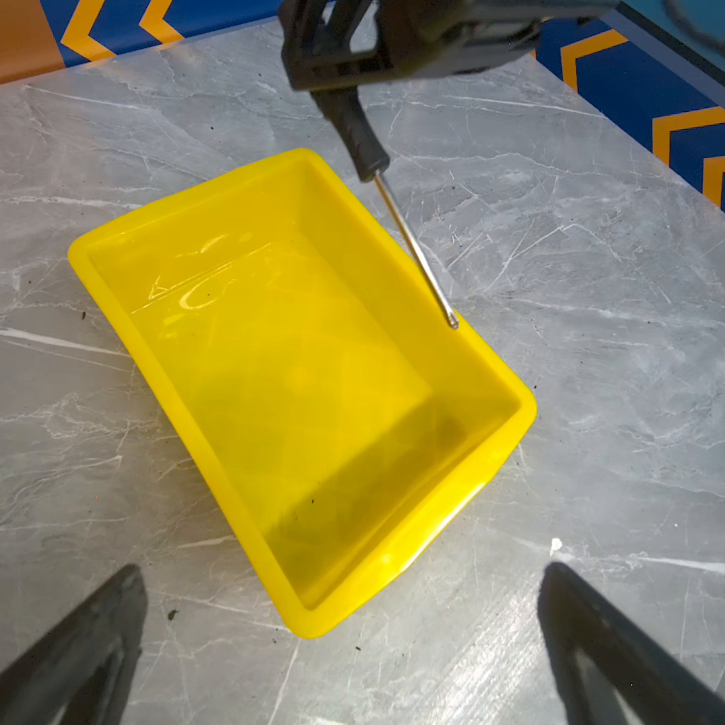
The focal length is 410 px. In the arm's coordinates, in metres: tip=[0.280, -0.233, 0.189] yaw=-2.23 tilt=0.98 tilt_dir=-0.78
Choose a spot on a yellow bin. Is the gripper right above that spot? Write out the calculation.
Yellow bin: at (350, 416)
Spot straight below the gripper: (307, 593)
Gap right in the picture ≈ 0.031 m
Gap up in the picture ≈ 0.104 m
Picture right, in the arm's axes = (cos(yaw), sin(yaw)) = (cos(-2.23), sin(-2.23)) = (-0.612, -0.790)
Picture up, in the arm's axes = (-sin(yaw), cos(yaw)) = (0.790, -0.612)
Move = gap right × picture right + gap up × picture up = 0.031 × (-0.612, -0.790) + 0.104 × (0.790, -0.612) = (0.063, -0.088) m
Target = tip + move = (0.280, -0.233) + (0.063, -0.088) = (0.343, -0.321) m
Length of the move = √(0.063² + (-0.088)²) = 0.108 m
Lined up (within 0.02 m)? 0.108 ≥ 0.02, so no
